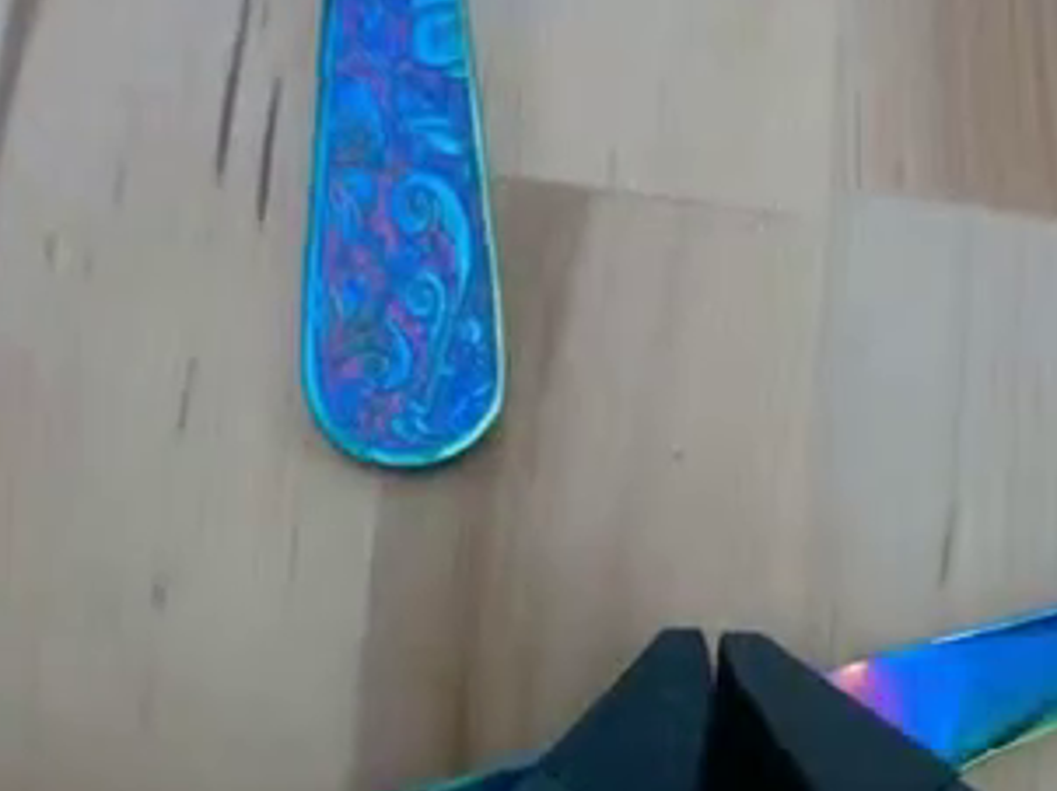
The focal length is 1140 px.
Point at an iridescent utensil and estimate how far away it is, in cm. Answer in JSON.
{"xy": [404, 295], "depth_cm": 10.7}
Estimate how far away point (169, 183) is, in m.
0.108
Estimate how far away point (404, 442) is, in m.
0.105
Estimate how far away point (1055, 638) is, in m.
0.106
